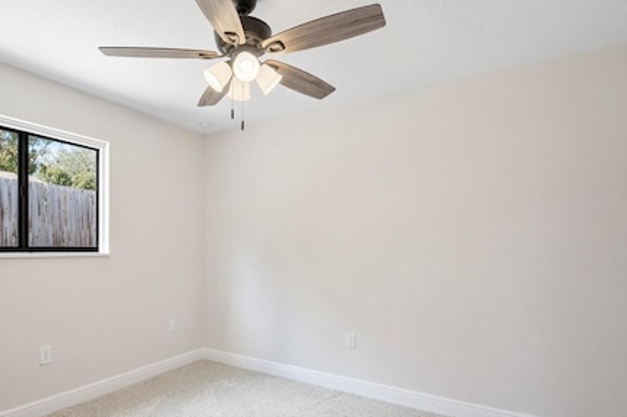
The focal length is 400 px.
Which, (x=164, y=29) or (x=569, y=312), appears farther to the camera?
(x=569, y=312)

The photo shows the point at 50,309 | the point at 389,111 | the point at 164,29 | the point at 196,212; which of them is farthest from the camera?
the point at 196,212

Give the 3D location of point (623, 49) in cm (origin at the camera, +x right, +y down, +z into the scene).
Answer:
(175, -90, 267)

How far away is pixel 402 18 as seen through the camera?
2245mm

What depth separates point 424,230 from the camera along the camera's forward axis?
3.12 meters

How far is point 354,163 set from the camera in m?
3.42

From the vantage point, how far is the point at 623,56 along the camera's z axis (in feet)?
8.76

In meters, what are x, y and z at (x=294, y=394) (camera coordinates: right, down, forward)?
(-0.17, 1.50, 3.15)

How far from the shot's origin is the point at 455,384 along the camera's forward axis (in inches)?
115

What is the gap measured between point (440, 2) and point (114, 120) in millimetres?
2514

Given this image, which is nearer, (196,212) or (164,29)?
(164,29)

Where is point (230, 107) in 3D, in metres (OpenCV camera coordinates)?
(-0.73, -0.85, 3.42)

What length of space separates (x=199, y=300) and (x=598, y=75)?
11.8 feet

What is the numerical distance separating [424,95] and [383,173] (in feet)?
2.06

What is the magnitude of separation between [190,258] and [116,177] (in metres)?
1.15

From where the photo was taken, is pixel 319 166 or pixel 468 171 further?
pixel 319 166

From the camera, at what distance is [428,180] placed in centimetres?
313

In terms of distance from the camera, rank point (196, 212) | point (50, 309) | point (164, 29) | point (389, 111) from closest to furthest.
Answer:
point (164, 29) < point (50, 309) < point (389, 111) < point (196, 212)

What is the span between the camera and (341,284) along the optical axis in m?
3.40

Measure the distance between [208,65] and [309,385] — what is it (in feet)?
8.70

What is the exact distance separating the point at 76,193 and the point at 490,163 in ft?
10.1

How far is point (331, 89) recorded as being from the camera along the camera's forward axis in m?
2.21

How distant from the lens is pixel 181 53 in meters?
1.79
